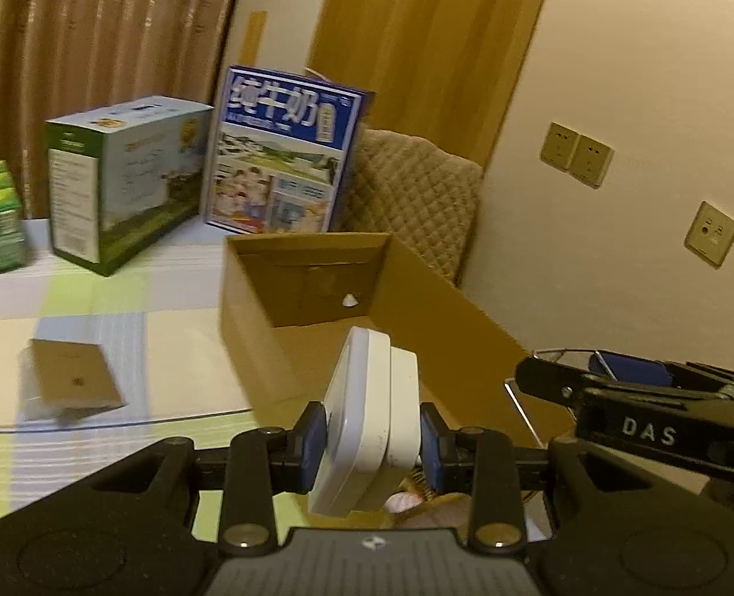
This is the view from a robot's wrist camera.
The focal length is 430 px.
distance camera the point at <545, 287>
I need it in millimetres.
884 millimetres
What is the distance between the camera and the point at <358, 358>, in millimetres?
149 millimetres
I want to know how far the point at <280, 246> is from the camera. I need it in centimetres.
46.3 centimetres
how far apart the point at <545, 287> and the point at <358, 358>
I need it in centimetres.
83.3 centimetres
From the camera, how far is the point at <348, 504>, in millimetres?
137 millimetres
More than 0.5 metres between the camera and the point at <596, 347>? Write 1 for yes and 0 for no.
1
